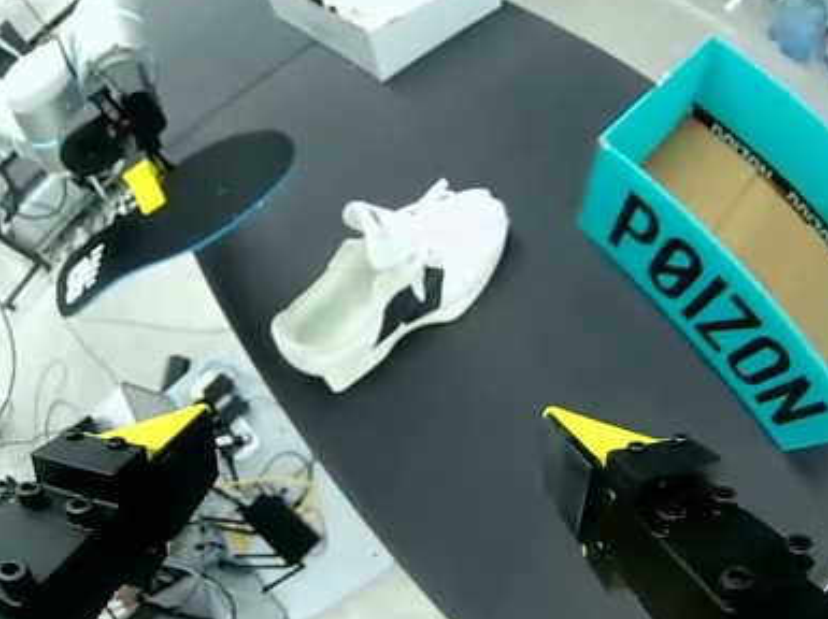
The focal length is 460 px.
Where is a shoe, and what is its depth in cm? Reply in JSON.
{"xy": [416, 265], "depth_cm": 44.4}
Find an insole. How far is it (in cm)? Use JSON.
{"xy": [220, 183], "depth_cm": 34.2}
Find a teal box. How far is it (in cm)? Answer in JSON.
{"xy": [661, 231], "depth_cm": 37.7}
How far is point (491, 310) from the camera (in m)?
0.50
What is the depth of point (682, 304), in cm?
40.5
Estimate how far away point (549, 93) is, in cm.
61.9
